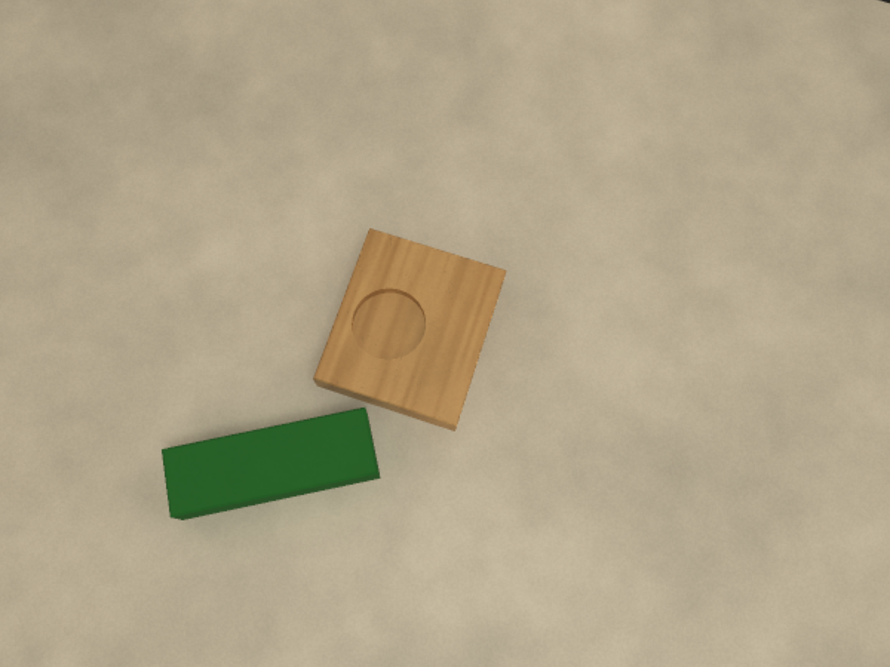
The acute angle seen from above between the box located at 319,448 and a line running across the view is 12°.
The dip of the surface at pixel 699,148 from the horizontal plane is 0°.
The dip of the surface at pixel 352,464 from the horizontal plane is 0°.
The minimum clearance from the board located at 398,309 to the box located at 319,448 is 0.4 centimeters.
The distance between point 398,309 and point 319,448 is 6.0 centimeters.
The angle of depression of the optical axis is 74°.
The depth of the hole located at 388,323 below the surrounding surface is 0.5 centimeters.
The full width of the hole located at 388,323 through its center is 2.7 centimeters.
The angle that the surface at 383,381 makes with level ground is 0°.
